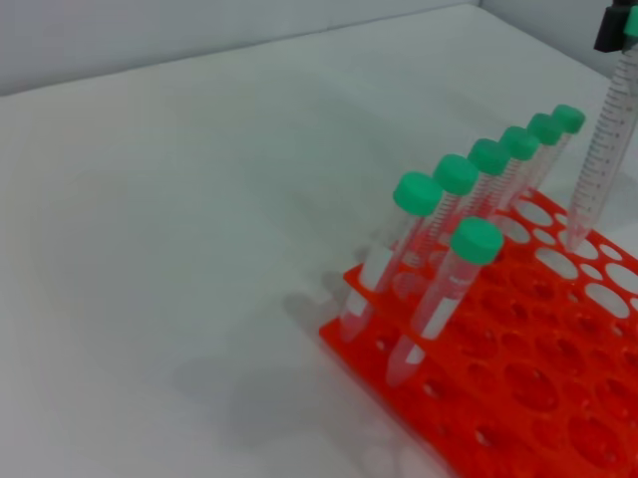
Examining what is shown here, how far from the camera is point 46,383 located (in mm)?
279

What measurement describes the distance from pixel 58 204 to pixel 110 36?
179mm

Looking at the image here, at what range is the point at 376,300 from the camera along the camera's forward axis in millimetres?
306

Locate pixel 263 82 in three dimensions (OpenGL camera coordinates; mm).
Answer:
(-44, 145, -552)

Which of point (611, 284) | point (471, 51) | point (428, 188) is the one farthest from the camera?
point (471, 51)

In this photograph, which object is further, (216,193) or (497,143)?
(216,193)

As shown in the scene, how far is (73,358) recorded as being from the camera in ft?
0.960

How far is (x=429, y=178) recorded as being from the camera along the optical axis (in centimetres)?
28.1

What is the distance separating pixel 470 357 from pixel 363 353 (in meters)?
0.061

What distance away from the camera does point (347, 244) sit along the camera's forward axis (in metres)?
0.416

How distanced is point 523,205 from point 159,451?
0.966ft

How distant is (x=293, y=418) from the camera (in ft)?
0.991

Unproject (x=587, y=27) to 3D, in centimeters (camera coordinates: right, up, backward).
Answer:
(39.4, 30.8, -87.8)

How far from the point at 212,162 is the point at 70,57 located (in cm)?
14.1

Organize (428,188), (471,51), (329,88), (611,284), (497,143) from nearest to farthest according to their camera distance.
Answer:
(428,188) < (497,143) < (611,284) < (329,88) < (471,51)

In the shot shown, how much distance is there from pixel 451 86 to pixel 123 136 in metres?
0.388

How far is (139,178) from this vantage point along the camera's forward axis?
1.326 feet

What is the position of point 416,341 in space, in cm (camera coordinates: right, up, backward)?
(5.0, -4.8, -29.1)

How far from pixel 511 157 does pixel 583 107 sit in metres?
0.465

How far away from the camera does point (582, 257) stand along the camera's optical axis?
0.422 meters

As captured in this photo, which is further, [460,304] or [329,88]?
[329,88]

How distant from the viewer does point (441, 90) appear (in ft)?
2.154

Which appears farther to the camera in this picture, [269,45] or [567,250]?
[269,45]
